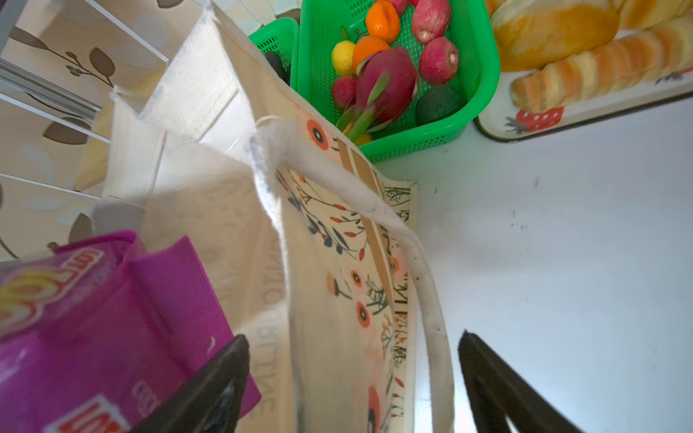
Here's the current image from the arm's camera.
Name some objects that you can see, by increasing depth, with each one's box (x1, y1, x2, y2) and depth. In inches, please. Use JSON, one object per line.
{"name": "green plastic basket", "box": [297, 0, 500, 162], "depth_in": 11.2}
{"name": "round bread bun", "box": [491, 0, 619, 71], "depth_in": 11.5}
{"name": "red round fruit", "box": [506, 107, 565, 134], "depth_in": 12.4}
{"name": "red dragon fruit", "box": [337, 47, 418, 141], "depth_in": 12.4}
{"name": "white tray", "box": [476, 68, 693, 142], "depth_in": 12.9}
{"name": "red round fruit", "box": [419, 37, 459, 85], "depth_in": 13.3}
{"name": "orange fruit", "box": [352, 35, 390, 72], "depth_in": 15.2}
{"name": "red round fruit", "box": [331, 77, 357, 111], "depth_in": 15.8}
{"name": "orange fruit", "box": [365, 0, 401, 44], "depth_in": 15.9}
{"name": "yellow lemon", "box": [332, 41, 355, 77], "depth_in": 16.7}
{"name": "green plastic basket", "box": [249, 17, 299, 90], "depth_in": 18.6}

